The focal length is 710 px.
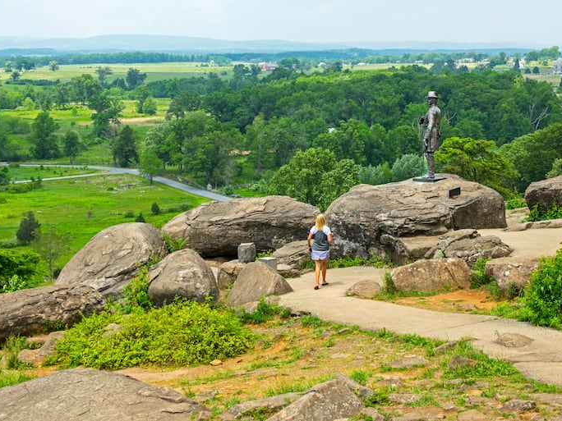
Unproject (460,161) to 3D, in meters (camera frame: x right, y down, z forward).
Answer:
(13.85, -3.80, 54.72)

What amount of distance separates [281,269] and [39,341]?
7367 mm

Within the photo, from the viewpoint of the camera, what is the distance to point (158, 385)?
1185 cm

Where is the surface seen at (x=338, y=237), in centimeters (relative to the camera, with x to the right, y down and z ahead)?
(184, 86, 2263)

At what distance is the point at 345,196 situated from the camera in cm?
2336

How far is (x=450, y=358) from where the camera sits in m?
11.0

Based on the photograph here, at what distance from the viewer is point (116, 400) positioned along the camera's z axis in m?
9.40

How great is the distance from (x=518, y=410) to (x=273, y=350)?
5.73 metres

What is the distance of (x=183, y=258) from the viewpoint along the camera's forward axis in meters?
17.7

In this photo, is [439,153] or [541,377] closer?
[541,377]

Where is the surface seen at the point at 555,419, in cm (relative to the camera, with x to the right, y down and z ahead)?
(329, 250, 846)

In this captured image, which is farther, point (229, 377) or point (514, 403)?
point (229, 377)

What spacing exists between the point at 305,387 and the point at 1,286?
16.6 m

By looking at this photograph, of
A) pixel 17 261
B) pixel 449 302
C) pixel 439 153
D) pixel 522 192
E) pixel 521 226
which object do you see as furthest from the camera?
pixel 522 192

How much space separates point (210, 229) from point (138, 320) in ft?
34.8

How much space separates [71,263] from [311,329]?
32.6ft

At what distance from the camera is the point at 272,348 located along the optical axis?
13.8 m

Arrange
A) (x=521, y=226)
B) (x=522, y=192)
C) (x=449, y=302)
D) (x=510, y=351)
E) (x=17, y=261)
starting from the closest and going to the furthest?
1. (x=510, y=351)
2. (x=449, y=302)
3. (x=521, y=226)
4. (x=17, y=261)
5. (x=522, y=192)

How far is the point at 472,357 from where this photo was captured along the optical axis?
1100 cm

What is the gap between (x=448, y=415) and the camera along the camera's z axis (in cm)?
880

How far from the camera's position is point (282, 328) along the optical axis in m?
15.0

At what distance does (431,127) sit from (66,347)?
1447cm

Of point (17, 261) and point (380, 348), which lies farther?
point (17, 261)
